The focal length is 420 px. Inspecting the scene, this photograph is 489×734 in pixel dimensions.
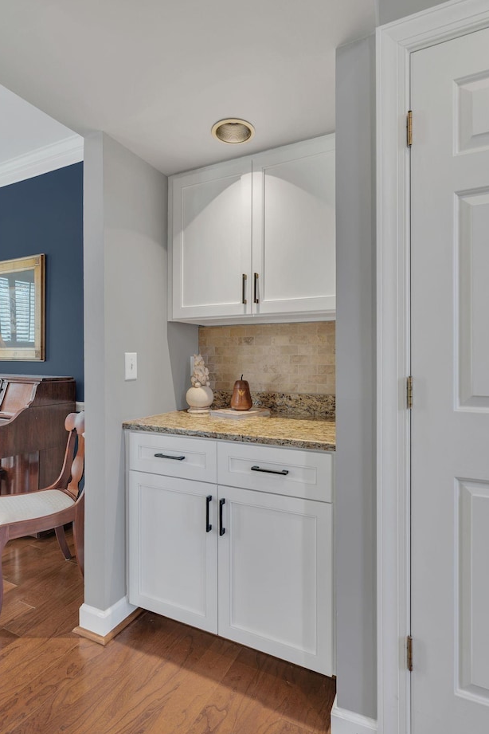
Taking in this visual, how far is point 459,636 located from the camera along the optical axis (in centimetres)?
117

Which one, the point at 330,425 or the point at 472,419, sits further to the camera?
the point at 330,425

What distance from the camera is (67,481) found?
8.60 feet

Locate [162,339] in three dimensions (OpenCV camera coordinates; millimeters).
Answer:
(-425, -144, 2162)

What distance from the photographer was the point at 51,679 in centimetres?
159

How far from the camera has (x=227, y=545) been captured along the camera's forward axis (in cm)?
167

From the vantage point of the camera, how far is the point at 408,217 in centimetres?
120

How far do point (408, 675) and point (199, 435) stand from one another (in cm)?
103

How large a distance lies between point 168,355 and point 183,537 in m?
0.91

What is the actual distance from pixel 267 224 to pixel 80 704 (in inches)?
78.3

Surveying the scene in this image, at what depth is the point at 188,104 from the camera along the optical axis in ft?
5.27

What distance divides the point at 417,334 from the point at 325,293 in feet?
2.12

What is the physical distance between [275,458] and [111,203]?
129cm

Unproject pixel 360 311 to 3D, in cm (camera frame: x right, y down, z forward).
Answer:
(36, -17, 130)

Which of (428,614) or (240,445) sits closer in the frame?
(428,614)

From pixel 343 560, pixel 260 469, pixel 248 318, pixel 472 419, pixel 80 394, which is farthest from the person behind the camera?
pixel 80 394

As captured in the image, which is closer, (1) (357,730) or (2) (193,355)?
(1) (357,730)

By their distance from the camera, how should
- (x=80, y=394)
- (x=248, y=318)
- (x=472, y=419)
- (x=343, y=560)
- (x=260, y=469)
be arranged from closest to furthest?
(x=472, y=419)
(x=343, y=560)
(x=260, y=469)
(x=248, y=318)
(x=80, y=394)

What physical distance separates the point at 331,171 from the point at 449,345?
979 millimetres

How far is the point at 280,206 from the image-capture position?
1.86 m

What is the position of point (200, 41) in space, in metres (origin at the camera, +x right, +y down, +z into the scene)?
(-0.14, -1.02, 1.29)

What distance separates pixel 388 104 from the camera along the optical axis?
1200mm

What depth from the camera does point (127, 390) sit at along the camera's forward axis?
6.34 feet
